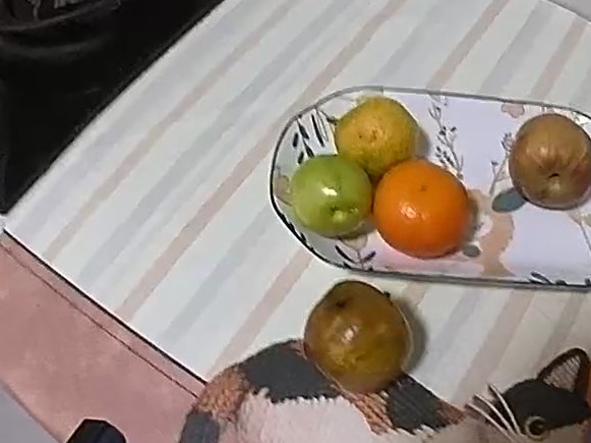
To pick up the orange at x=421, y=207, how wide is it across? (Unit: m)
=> The orange at x=421, y=207: about 0.066 m.
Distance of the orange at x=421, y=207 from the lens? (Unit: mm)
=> About 393 mm.
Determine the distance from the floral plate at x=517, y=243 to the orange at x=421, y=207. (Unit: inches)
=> Approximately 3.5 in.
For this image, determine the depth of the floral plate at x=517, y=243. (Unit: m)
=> Close to 0.436 m.
